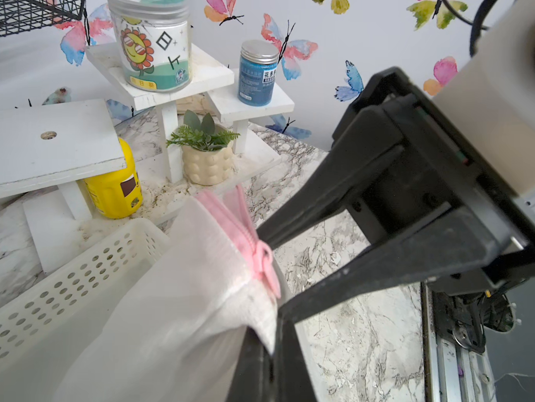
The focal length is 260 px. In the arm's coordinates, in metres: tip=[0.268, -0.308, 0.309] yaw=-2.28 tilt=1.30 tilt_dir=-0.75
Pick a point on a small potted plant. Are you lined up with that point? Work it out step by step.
Small potted plant: pixel (205, 139)
Where the gripper would land if lowered straight down: (267, 333)
Error right in the picture ≈ -0.084 m
Error up in the picture ≈ 0.354 m
Picture right, in the arm's axes = (cos(yaw), sin(yaw)) = (cos(-2.28), sin(-2.28)) = (-0.651, -0.759)
Picture up, in the arm's axes = (-sin(yaw), cos(yaw)) = (0.759, -0.651)
Move = error right * picture right + error up * picture up = -0.084 * (-0.651, -0.759) + 0.354 * (0.759, -0.651) = (0.323, -0.167) m
Goal = tip + move = (0.268, -0.308) + (0.323, -0.167) = (0.591, -0.475) m
Distance to move = sqrt(0.323^2 + (-0.167)^2) = 0.364 m
Lined up (within 0.02 m)? 0.364 >= 0.02, so no
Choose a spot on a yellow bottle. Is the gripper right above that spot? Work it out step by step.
Yellow bottle: pixel (115, 191)
Where the gripper would land if lowered straight down: (267, 333)
Error right in the picture ≈ -0.202 m
Error up in the picture ≈ 0.249 m
Picture right, in the arm's axes = (cos(yaw), sin(yaw)) = (cos(-2.28), sin(-2.28)) = (-0.651, -0.759)
Picture up, in the arm's axes = (-sin(yaw), cos(yaw)) = (0.759, -0.651)
Move = error right * picture right + error up * picture up = -0.202 * (-0.651, -0.759) + 0.249 * (0.759, -0.651) = (0.320, -0.009) m
Goal = tip + move = (0.268, -0.308) + (0.320, -0.009) = (0.588, -0.317) m
Distance to move = sqrt(0.320^2 + (-0.009)^2) = 0.320 m
Lined up (within 0.02 m)? 0.320 >= 0.02, so no
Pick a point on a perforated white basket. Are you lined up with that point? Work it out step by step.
Perforated white basket: pixel (24, 344)
Where the gripper would land if lowered straight down: (267, 333)
Error right in the picture ≈ -0.248 m
Error up in the picture ≈ 0.072 m, ignoring height (the point only appears below the landing spot because of the viewpoint)
Picture right, in the arm's axes = (cos(yaw), sin(yaw)) = (cos(-2.28), sin(-2.28)) = (-0.651, -0.759)
Picture up, in the arm's axes = (-sin(yaw), cos(yaw)) = (0.759, -0.651)
Move = error right * picture right + error up * picture up = -0.248 * (-0.651, -0.759) + 0.072 * (0.759, -0.651) = (0.216, 0.141) m
Goal = tip + move = (0.268, -0.308) + (0.216, 0.141) = (0.484, -0.167) m
Distance to move = sqrt(0.216^2 + 0.141^2) = 0.258 m
Lined up (within 0.02 m)? 0.258 >= 0.02, so no
